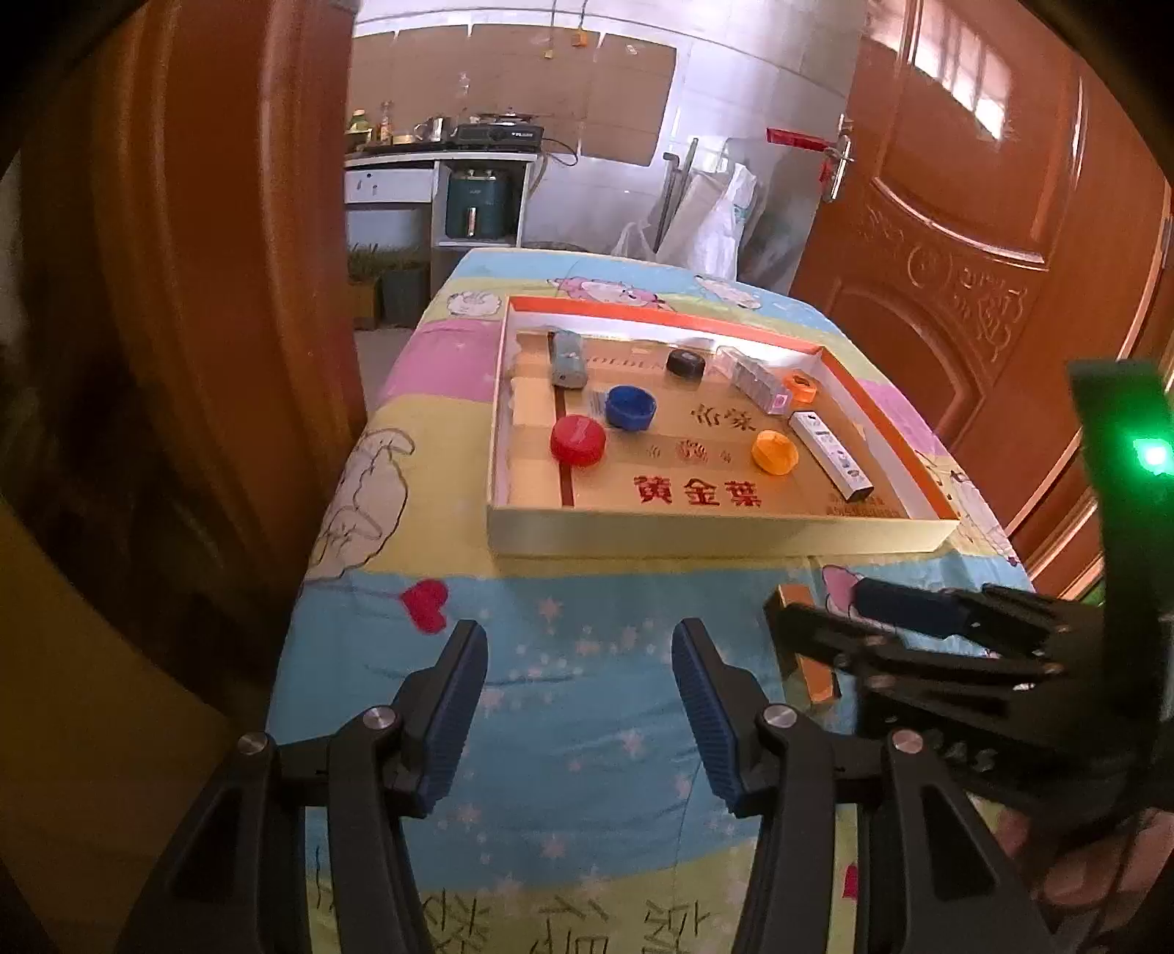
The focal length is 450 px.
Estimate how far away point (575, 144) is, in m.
1.477
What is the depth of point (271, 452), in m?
0.158
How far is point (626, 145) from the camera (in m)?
1.505
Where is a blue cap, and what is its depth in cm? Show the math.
Pixel: (629, 409)
Opposite edges: (605, 402), (654, 414)
Size in pixels = √((654 - 605)² + (414 - 402)²) = 50 px
Physical size ≈ 3.0 cm
Depth = focal length · physical size / size in pixels = 450 · 3.0 / 50 = 27.0 cm
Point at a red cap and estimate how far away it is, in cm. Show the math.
Pixel: (577, 439)
Opposite edges: (550, 440), (605, 440)
Size in pixels = 605 - 550 = 55 px
Physical size ≈ 3.0 cm
Depth = focal length · physical size / size in pixels = 450 · 3.0 / 55 = 24.5 cm
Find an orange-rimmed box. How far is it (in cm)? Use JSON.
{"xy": [679, 488], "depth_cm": 24.5}
